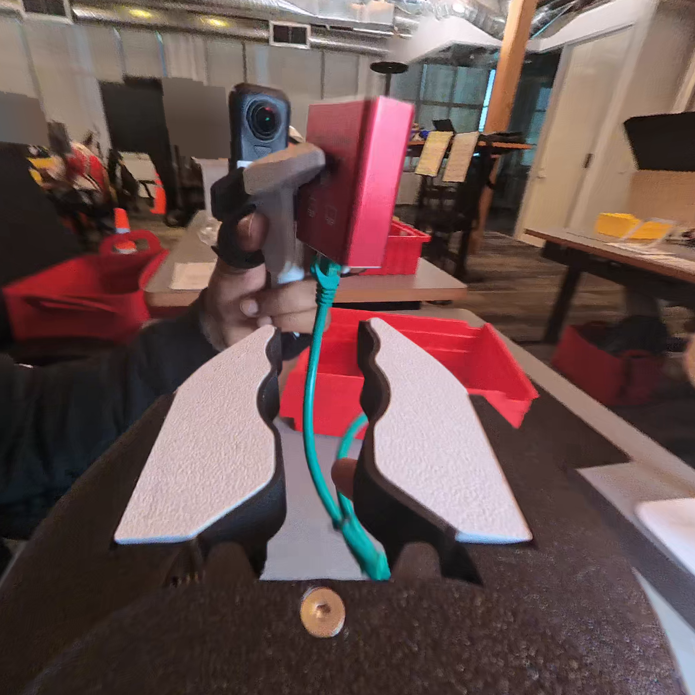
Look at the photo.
The z-distance from the camera to pixel (581, 185) is 4800 mm.
The z-distance from the camera to pixel (78, 395) is 323 mm.
The z-distance from the camera to pixel (343, 131) is 151 mm.
The z-distance from the camera to pixel (145, 104) is 4759 mm.
The z-distance from the camera to pixel (36, 261) is 914 mm.
